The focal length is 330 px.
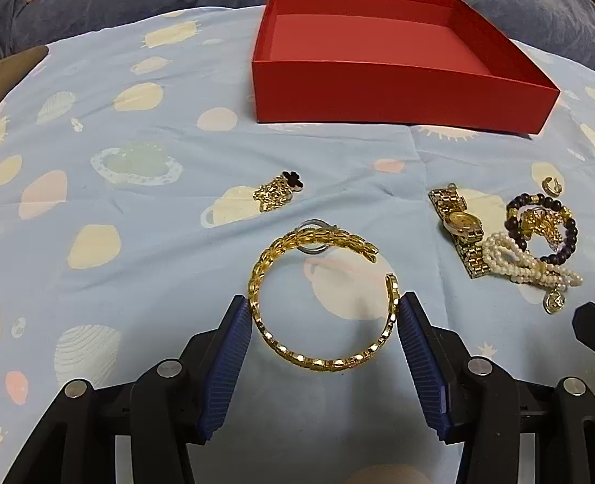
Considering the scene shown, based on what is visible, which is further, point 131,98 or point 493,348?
point 131,98

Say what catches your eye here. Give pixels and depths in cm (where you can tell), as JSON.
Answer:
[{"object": "gold bangle", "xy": [319, 299]}, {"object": "patterned cloth", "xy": [107, 288], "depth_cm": 15.3}]

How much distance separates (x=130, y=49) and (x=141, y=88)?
0.110 meters

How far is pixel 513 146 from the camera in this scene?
8.80 inches

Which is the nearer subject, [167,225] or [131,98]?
[167,225]

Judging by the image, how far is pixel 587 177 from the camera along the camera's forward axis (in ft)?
0.689

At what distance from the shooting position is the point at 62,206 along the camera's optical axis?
182mm

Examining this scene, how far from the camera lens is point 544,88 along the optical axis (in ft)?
0.619

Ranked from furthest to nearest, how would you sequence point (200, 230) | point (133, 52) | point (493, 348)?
point (133, 52)
point (200, 230)
point (493, 348)

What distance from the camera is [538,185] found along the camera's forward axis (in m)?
0.202

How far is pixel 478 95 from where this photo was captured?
0.201 m

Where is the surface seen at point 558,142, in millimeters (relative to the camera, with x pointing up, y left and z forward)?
(90, -244, 235)

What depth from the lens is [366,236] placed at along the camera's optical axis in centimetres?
17.6

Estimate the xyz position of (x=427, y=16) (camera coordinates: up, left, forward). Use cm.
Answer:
(29.5, -16.6, 34.4)

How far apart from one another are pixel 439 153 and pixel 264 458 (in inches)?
8.32

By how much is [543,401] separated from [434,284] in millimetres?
102

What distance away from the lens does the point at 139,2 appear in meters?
0.650

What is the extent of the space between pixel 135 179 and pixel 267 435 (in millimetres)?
165
